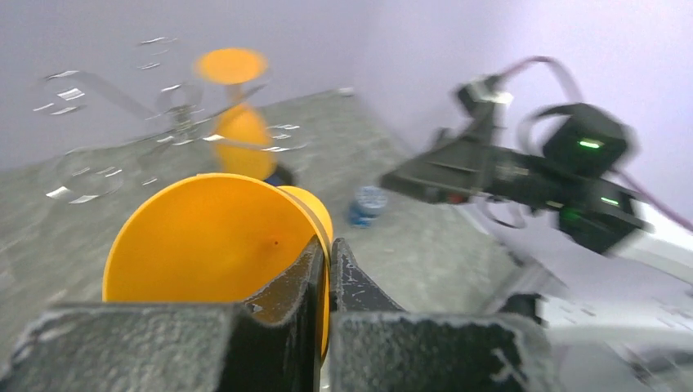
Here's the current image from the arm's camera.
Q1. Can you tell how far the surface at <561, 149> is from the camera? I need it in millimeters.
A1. 360mm.

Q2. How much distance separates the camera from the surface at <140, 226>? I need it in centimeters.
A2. 13.1cm.

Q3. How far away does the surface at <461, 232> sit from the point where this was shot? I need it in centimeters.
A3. 82.9cm.

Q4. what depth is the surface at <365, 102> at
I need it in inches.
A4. 41.9in.

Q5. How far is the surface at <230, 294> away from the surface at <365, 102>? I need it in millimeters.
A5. 953mm.

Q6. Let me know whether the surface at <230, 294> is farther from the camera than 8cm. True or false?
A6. True.

